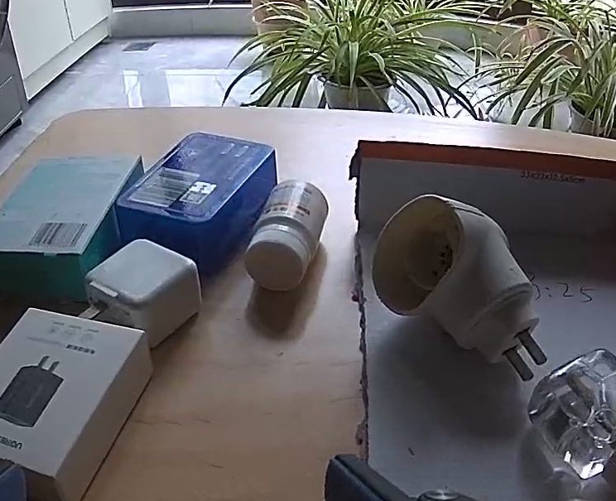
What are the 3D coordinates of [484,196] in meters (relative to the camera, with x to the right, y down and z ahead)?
(0.095, -0.030, 0.322)

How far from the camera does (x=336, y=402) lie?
0.793ft

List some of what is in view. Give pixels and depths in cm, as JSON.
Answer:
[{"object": "white adapter", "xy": [453, 270], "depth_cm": 23.6}, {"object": "teal box", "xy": [47, 228], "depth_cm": 28.6}, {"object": "white charger box", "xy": [47, 402], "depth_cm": 20.3}, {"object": "orange-rimmed tray", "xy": [420, 179], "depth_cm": 32.0}]

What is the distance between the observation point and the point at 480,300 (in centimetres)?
23.7

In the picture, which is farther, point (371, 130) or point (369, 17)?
point (369, 17)

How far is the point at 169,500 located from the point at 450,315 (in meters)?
0.13

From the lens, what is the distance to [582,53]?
3.380ft

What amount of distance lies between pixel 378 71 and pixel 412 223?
987mm

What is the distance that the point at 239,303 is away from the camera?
0.29 m

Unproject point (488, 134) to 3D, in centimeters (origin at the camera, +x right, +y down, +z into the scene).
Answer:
(13.4, -8.5, 43.5)

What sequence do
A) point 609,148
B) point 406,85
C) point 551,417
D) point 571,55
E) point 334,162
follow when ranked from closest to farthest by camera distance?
1. point 551,417
2. point 334,162
3. point 609,148
4. point 571,55
5. point 406,85

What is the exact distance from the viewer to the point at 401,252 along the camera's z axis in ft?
0.85

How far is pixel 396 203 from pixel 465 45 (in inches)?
51.84

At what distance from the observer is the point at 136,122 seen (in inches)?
18.02

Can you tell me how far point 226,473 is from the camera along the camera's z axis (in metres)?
0.21

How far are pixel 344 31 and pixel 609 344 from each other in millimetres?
1022

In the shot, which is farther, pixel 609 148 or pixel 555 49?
pixel 555 49

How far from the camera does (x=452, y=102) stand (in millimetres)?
1212
